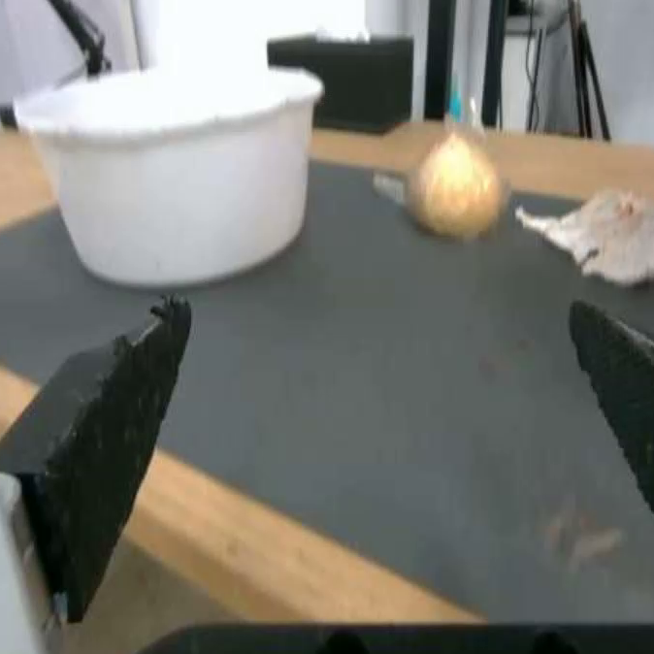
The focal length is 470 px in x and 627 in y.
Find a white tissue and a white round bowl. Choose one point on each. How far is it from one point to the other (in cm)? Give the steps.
White tissue: pixel (621, 240), depth ≈ 36.8 cm
White round bowl: pixel (175, 169), depth ≈ 30.1 cm
Offset in the image plane ≈ 32.5 cm
Depth offset = 36.8 − 30.1 = 6.7 cm
Straight-line distance = √(offset in the image plane² + depth offset²) = √(32.5² + 6.7²) = 33.2 cm
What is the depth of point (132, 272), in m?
0.34
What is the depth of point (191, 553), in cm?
19.9
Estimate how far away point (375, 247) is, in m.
0.40
